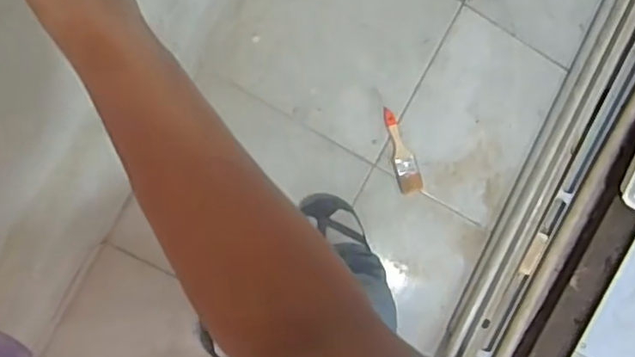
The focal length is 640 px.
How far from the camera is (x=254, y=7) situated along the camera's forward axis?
4.443 ft

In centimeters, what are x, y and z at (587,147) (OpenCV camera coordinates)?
(60.0, -7.0, 138.2)

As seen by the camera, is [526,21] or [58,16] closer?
[58,16]

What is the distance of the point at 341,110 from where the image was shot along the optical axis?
1374 mm

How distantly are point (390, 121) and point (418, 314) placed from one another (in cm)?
42.3

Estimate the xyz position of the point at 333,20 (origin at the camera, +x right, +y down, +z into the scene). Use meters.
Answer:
(0.037, -0.330, 1.369)

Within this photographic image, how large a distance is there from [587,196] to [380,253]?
0.486m

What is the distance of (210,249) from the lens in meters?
0.371

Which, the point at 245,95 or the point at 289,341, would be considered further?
the point at 245,95

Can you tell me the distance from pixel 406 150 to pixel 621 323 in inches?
26.67

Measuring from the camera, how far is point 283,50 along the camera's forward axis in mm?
1365

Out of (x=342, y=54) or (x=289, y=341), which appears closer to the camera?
(x=289, y=341)

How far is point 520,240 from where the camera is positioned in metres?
1.384

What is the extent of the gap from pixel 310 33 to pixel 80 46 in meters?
1.038

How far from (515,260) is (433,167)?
277 millimetres

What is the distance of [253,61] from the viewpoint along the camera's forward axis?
53.63 inches

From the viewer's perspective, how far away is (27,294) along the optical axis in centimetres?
95.8

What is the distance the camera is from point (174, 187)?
0.375 metres

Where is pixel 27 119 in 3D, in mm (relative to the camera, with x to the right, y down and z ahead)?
(-263, -53, 620)

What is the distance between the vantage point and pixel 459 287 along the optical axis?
1382mm

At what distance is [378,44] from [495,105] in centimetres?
29.0
